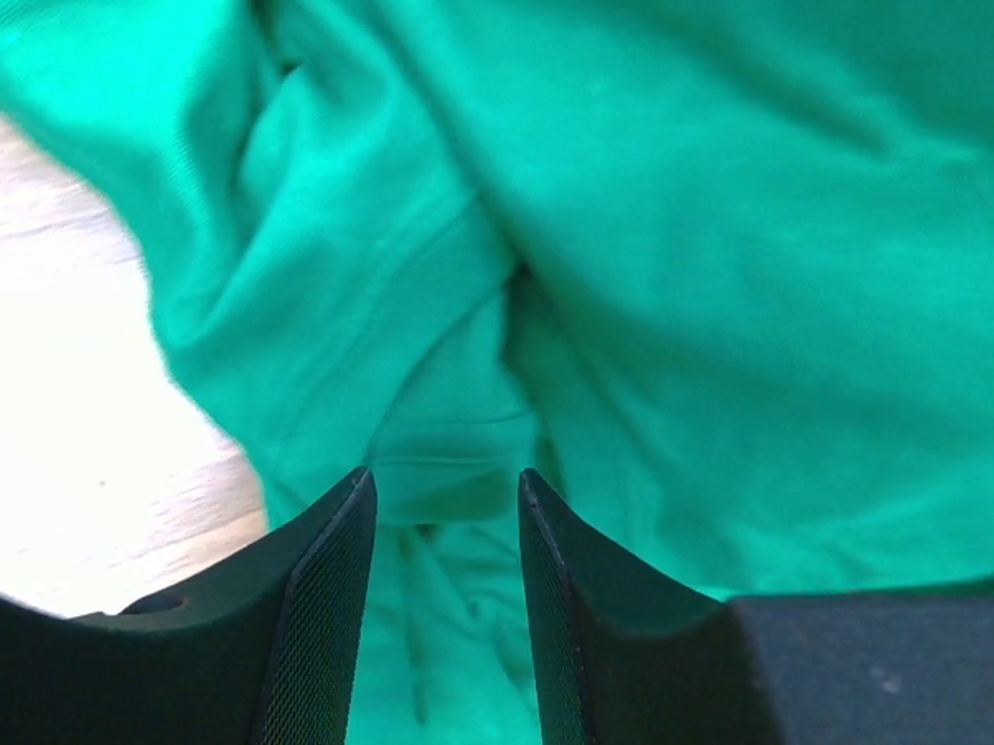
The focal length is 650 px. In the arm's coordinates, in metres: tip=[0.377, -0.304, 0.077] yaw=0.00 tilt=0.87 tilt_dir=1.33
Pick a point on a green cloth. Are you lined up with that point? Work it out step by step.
Green cloth: pixel (655, 251)
Where the gripper would land if it went straight down: (429, 475)
Offset right in the picture ≈ 0.034 m
Offset up in the picture ≈ 0.049 m
Picture right, in the arm's axes = (cos(yaw), sin(yaw)) = (cos(0.00), sin(0.00)) = (1.000, 0.000)
Picture up, in the arm's axes = (-sin(yaw), cos(yaw)) = (0.000, 1.000)
Move = offset right × picture right + offset up × picture up = 0.034 × (1.000, 0.000) + 0.049 × (0.000, 1.000) = (0.034, 0.049) m
New position = tip + move = (0.377, -0.304) + (0.034, 0.049) = (0.411, -0.255) m
Distance to move = √(0.034² + 0.049²) = 0.060 m
Lined up (within 0.02 m)? 0.060 ≥ 0.02, so no
